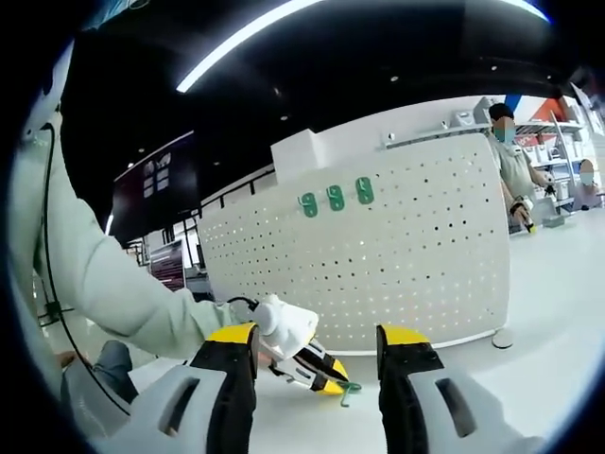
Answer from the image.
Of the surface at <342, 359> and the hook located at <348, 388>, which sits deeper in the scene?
surface at <342, 359>
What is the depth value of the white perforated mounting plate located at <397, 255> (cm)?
30.6
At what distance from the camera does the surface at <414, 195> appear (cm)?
28.5
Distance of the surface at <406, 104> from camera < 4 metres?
yes
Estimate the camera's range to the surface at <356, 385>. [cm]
24.5
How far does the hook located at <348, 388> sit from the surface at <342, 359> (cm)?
9.8
